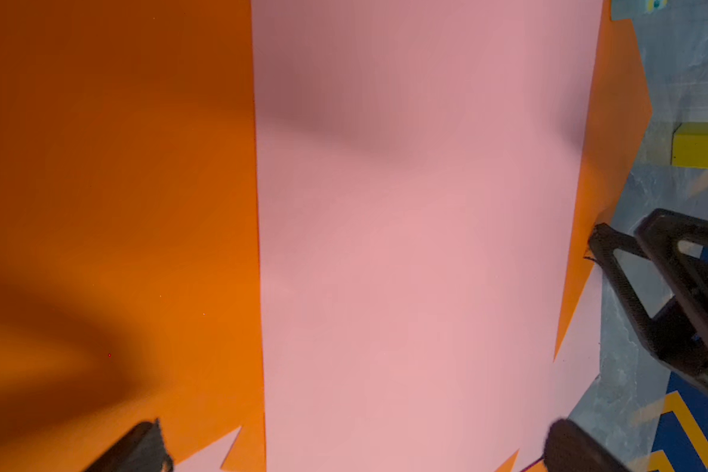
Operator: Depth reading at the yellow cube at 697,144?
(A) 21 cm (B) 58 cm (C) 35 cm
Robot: C
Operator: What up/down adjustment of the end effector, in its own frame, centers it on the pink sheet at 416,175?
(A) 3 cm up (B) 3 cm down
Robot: A
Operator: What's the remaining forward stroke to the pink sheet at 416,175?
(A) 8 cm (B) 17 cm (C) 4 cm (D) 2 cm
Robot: A
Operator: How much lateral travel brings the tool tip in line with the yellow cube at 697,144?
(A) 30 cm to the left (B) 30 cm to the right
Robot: B
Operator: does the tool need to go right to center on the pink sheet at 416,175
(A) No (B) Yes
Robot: B
